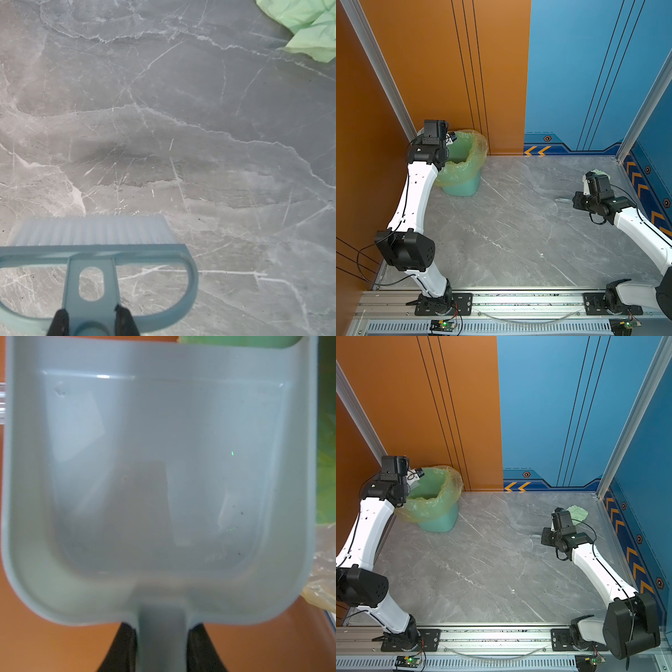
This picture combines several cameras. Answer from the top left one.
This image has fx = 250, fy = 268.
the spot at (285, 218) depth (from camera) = 24.7 centimetres.
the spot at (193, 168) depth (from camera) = 25.4 centimetres.
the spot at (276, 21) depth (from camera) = 28.8 centimetres.
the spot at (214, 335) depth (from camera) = 22.3 centimetres.
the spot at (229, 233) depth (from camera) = 24.2 centimetres.
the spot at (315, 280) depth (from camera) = 23.6 centimetres.
